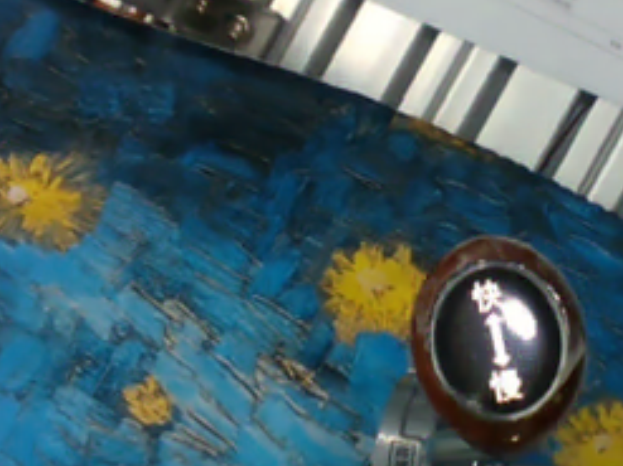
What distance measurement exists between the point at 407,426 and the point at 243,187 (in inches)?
6.26

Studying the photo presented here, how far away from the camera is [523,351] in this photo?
0.830 ft

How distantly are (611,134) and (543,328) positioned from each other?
10.17 inches

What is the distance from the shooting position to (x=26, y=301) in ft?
1.874

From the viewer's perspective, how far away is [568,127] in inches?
19.59

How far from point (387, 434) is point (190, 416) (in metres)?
0.140

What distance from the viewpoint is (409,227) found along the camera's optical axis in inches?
20.24

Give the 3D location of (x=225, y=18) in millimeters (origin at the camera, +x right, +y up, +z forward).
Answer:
(-39, 98, 532)

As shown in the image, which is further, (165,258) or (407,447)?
(165,258)

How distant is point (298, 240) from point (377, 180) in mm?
46

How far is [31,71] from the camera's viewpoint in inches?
22.80

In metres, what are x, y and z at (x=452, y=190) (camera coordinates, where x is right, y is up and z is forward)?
(0.063, 0.019, 0.509)

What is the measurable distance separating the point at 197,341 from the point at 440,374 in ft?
0.985

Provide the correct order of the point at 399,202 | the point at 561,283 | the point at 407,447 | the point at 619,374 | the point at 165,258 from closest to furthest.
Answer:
the point at 561,283 → the point at 407,447 → the point at 619,374 → the point at 399,202 → the point at 165,258

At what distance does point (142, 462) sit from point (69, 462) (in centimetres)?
3.6

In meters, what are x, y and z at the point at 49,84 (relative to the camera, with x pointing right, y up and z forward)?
(-0.125, 0.072, 0.576)

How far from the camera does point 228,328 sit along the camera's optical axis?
0.539 meters

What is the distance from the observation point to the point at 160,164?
1.809 feet

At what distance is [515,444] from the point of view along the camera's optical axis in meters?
0.257

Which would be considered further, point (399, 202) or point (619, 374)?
point (399, 202)

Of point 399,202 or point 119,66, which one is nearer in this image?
point 399,202

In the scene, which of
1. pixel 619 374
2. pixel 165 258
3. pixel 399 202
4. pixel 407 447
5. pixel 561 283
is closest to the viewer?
pixel 561 283

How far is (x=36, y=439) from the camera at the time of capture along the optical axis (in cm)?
56.4
